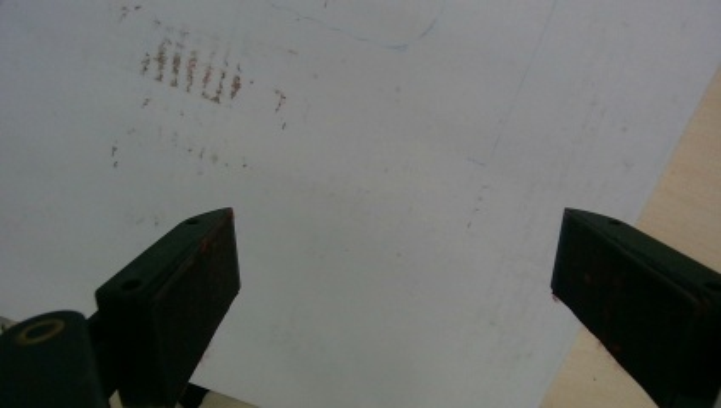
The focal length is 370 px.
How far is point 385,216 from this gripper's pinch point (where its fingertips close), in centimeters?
16.2

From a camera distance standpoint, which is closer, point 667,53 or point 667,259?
point 667,259

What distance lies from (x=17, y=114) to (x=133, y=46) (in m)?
0.101

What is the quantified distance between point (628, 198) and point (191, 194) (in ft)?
1.052

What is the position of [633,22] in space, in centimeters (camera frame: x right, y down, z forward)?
(18.5, -12.2, 24.8)

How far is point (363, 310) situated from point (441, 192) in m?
0.108

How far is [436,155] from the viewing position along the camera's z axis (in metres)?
0.266

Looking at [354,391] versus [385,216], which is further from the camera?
[354,391]

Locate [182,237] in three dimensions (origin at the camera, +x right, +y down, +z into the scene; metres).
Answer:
(-0.038, 0.007, 0.080)

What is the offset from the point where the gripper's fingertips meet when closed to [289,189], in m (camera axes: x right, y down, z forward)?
(-0.060, -0.017, 0.161)

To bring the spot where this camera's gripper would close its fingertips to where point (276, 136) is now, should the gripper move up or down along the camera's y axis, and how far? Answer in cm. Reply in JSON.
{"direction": "up", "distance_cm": 5.5}

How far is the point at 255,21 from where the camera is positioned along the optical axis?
0.256 m

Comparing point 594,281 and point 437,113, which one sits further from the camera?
point 437,113

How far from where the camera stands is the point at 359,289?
0.284 meters

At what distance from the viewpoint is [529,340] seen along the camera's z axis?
0.941 ft

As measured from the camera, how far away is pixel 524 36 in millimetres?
252

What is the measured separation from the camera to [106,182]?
0.275 meters

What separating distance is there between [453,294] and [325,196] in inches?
4.83

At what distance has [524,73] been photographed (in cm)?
25.5

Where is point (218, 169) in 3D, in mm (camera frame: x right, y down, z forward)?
(-104, -26, 272)

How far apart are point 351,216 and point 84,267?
0.699ft

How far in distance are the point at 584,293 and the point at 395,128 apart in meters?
0.197

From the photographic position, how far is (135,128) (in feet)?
0.882

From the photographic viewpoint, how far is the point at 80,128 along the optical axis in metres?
0.269

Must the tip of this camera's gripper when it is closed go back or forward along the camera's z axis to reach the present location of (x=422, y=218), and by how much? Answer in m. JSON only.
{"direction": "forward", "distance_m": 0.161}
